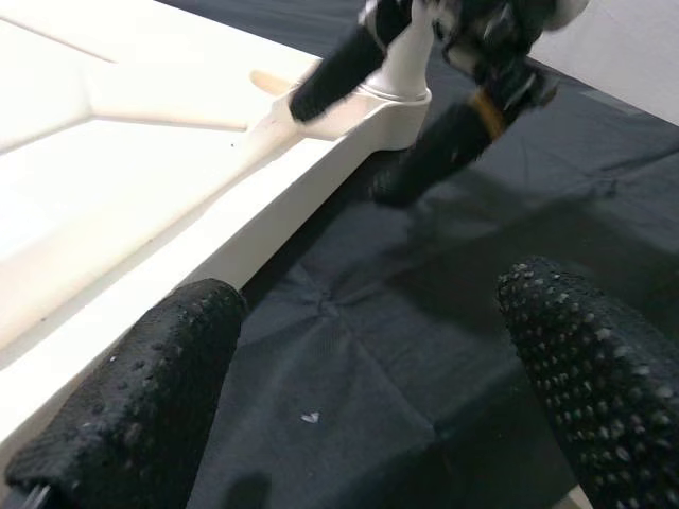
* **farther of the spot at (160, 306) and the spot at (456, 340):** the spot at (456, 340)
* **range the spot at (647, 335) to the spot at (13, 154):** 11.9 inches
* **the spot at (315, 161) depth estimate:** 8.1 inches
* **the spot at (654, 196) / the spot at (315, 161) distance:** 10.0 inches
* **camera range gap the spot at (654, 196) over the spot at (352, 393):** 5.4 inches
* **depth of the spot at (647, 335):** 2.6 inches
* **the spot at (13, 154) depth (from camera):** 9.6 inches
